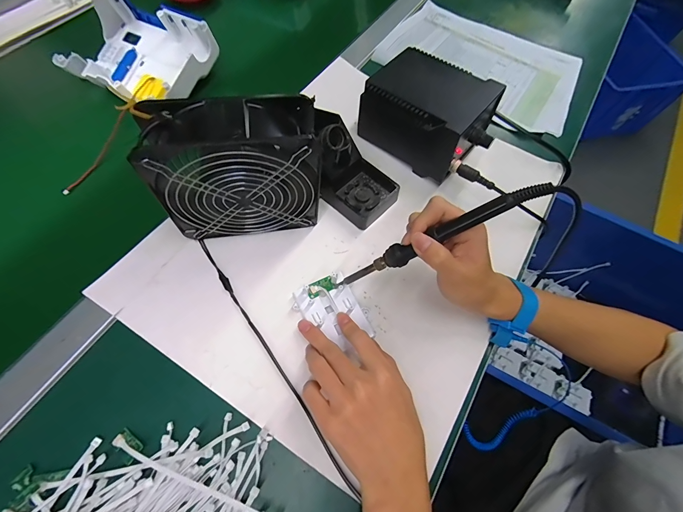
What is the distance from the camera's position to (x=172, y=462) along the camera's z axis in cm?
27.2

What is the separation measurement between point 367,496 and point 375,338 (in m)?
0.138

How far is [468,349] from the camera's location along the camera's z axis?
0.349 meters

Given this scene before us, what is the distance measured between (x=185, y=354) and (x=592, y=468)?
47.3 cm

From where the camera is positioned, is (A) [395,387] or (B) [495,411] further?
(B) [495,411]

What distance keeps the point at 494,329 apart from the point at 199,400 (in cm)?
30.6

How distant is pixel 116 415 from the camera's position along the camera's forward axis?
30.1 cm

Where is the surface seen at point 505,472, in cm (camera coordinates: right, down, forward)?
(20.9, 27.8, 41.8)

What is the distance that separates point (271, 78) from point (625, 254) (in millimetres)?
853

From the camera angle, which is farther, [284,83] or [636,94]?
[636,94]

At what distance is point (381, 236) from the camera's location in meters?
0.406

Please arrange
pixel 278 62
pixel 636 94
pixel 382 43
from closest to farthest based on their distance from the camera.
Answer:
pixel 382 43 < pixel 278 62 < pixel 636 94

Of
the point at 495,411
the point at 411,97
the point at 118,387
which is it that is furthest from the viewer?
the point at 495,411

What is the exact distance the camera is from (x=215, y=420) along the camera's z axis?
11.74 inches

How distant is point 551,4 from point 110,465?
985 mm

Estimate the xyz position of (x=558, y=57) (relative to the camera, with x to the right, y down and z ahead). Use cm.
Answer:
(37.4, -34.3, 56.4)

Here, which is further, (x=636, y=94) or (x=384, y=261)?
(x=636, y=94)

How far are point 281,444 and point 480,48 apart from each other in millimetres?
663

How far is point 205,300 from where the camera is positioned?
35.1 cm

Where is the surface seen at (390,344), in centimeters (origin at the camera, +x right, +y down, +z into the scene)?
(5.2, 9.6, 35.2)

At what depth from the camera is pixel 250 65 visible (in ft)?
2.306

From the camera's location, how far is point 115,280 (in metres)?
0.346

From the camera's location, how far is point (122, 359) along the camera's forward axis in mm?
323
